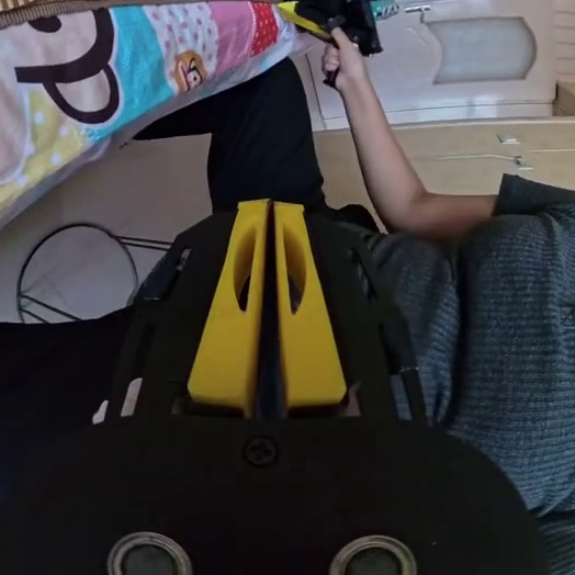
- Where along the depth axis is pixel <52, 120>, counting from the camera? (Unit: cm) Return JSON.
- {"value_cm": 14.5}
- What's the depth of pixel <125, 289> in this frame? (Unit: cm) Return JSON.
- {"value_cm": 88.3}
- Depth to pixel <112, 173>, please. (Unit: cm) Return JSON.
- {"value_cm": 76.2}
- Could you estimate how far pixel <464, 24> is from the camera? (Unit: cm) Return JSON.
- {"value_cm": 129.0}
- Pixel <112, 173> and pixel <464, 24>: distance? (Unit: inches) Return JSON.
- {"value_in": 86.1}
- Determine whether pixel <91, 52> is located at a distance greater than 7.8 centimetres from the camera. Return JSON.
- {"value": true}
